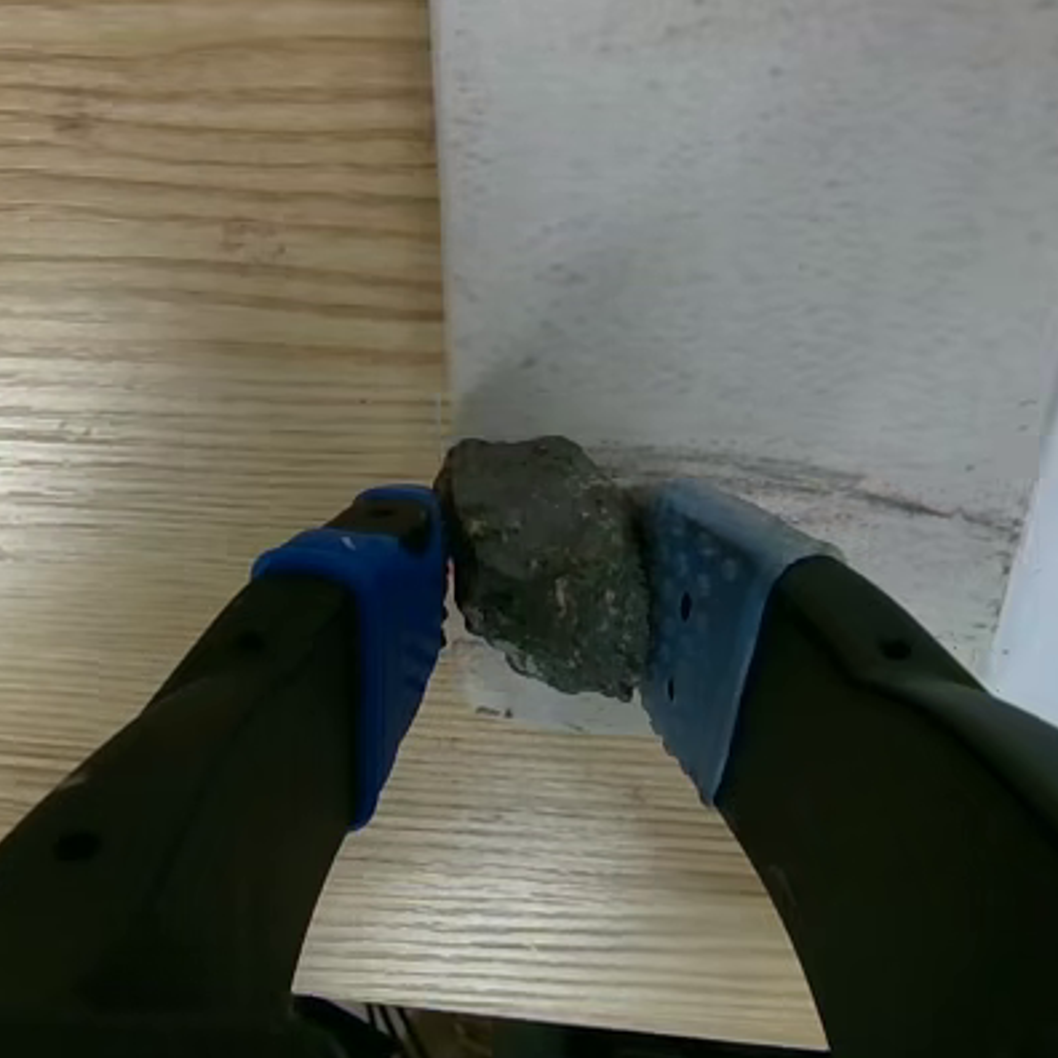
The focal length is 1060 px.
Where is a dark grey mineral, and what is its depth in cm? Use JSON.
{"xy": [551, 586], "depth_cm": 12.1}
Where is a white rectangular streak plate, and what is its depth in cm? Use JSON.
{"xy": [781, 134], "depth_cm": 9.0}
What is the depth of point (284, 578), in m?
0.108
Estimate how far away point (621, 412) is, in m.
0.106
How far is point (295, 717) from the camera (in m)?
0.095
